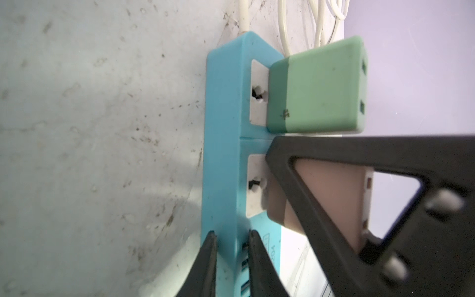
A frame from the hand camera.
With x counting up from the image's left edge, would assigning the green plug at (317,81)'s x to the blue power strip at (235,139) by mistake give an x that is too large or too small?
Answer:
too large
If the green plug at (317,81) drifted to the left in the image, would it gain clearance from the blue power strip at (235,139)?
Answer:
no
